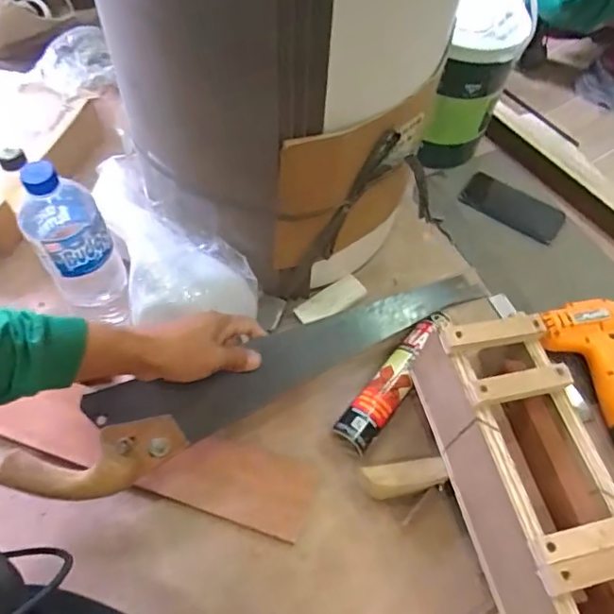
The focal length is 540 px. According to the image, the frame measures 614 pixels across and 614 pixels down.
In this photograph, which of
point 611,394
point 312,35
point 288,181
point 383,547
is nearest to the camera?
point 312,35

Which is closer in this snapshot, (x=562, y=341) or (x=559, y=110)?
(x=562, y=341)

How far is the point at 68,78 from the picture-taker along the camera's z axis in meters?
0.86

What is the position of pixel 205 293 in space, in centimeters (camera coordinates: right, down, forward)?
(-12.0, -1.6, 63.6)

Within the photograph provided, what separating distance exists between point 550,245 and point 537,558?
506 millimetres

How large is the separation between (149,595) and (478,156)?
2.538 ft

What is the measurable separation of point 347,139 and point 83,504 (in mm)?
476

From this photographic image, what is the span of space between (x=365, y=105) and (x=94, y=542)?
52.7cm

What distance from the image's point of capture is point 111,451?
0.56m

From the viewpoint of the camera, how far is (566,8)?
1.25m

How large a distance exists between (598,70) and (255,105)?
135.9cm

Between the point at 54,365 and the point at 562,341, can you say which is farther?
the point at 562,341

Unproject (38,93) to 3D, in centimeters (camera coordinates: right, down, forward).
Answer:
(-40.2, -32.0, 80.9)

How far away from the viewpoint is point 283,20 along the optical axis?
0.40m

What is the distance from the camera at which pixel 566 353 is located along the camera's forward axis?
697mm

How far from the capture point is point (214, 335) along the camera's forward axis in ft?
1.83

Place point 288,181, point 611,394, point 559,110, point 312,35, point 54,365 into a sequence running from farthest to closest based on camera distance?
1. point 559,110
2. point 611,394
3. point 288,181
4. point 54,365
5. point 312,35

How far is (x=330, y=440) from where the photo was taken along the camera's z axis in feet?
2.10

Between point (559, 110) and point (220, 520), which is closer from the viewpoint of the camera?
point (220, 520)

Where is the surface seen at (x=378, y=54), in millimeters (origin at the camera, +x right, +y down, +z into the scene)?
(63, -222, 474)

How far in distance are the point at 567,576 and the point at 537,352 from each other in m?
0.21

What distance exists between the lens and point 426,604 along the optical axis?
1.838ft

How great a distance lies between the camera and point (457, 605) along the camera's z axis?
0.56 metres
